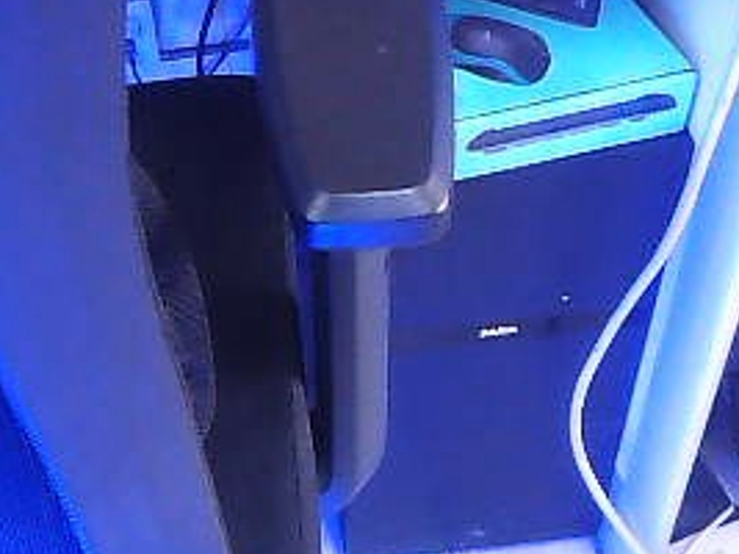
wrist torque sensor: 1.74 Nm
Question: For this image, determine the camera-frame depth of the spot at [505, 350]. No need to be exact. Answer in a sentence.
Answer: The camera sees the spot at [505, 350] at a depth of 85 cm.

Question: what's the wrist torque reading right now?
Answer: 1.74 Nm

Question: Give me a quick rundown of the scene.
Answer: The view is washed in strong blue light, with what looks like a chair armrest on a dark post in the middle. Behind it on the right is a dark boxy unit with a teal box on top that has a mouse pictured on it. A pale slanted leg and a light cable run down the right side.

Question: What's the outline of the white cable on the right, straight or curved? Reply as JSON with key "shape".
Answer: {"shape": "curved"}

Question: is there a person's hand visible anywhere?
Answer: No, there's no hand in view.

